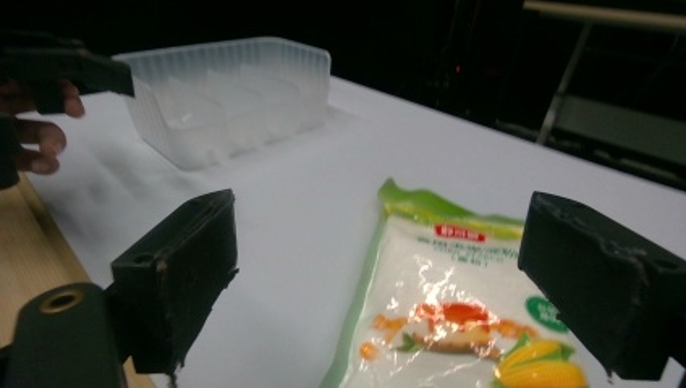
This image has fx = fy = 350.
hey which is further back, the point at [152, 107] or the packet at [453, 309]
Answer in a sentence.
Seen from the camera, of the point at [152, 107] and the packet at [453, 309] the further one is the point at [152, 107].
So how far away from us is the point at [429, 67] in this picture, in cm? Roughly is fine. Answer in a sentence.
From the lens, the point at [429, 67] is about 175 centimetres away.
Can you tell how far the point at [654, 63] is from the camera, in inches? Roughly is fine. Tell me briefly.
The point at [654, 63] is at a depth of 53 inches.
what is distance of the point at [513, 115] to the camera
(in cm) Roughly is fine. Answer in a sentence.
From where the picture was taken, the point at [513, 115] is about 212 centimetres away.
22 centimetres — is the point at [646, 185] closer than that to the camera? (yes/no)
No.
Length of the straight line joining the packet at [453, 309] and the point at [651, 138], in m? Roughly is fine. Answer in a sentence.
A string stretched from the packet at [453, 309] to the point at [651, 138] would measure 1.68 metres.
